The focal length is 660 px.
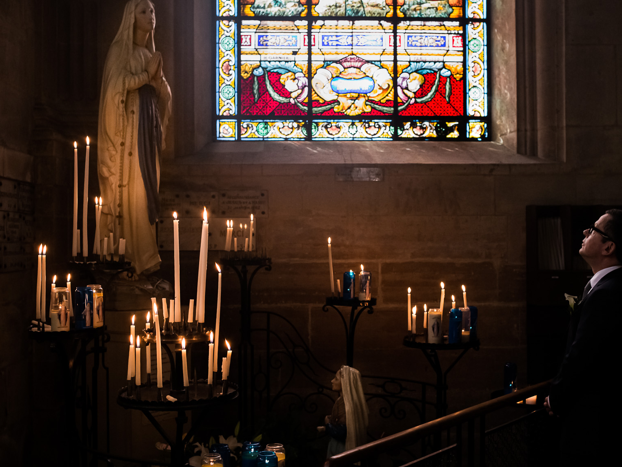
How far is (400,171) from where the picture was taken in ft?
17.0

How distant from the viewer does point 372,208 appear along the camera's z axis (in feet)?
17.0

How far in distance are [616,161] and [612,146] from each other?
0.39 ft

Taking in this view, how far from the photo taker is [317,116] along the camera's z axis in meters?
5.78

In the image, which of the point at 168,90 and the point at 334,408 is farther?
the point at 168,90

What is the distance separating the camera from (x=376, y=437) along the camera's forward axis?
5060mm

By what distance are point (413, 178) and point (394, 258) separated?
2.13 feet

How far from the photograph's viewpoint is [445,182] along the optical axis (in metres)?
5.19

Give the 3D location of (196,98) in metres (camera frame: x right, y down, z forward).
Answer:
(-0.94, -1.11, 5.49)

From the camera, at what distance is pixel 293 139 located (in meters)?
5.73

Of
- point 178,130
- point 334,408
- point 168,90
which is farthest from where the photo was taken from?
point 178,130

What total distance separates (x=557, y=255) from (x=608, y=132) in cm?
111

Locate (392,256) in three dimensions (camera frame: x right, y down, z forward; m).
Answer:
(0.64, 0.18, 5.19)

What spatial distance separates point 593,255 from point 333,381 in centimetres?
170

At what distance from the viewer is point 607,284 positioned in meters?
2.50

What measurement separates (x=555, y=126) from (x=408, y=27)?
158cm

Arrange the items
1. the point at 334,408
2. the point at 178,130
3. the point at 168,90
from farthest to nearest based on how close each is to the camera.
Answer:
the point at 178,130
the point at 168,90
the point at 334,408

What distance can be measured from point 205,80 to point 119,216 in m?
1.94

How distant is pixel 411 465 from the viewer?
2.64 m

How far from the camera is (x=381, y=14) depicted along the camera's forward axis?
5853mm

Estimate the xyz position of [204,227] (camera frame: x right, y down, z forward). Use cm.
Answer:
(-40, -2, 253)

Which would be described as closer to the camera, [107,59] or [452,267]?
[107,59]

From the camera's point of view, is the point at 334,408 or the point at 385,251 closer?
the point at 334,408
